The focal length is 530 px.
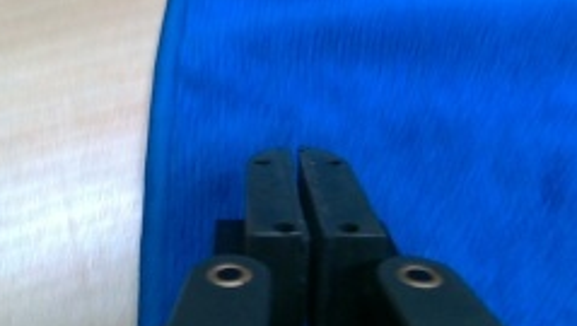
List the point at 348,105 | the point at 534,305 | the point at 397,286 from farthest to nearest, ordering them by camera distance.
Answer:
the point at 348,105
the point at 534,305
the point at 397,286

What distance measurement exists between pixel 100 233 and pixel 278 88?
0.063 metres

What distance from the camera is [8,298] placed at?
122 mm

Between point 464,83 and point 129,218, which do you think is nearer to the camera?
point 129,218

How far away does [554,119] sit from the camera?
0.528 feet

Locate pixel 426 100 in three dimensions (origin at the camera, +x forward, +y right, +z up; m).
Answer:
(0.155, 0.039, 0.018)

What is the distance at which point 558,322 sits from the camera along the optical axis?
123mm

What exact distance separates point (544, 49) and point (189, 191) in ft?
0.395

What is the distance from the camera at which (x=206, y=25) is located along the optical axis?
0.522 feet

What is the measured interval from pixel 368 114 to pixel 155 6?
76 mm

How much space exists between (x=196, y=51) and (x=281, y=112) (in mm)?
31

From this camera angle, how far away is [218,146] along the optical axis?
134 mm

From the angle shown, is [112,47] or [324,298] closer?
[324,298]

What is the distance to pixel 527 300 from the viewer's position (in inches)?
4.96

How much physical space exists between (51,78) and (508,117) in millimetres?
133

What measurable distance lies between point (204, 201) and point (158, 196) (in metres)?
0.011

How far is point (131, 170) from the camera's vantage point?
0.451 ft

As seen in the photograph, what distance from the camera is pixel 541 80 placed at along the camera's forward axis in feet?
0.552

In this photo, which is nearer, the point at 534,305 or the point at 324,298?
the point at 324,298

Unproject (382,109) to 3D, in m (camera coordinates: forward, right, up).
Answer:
(0.152, 0.026, 0.015)

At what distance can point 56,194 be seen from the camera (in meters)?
0.134

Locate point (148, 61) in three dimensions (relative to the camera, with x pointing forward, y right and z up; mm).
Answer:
(155, -42, 31)

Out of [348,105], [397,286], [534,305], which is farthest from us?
[348,105]
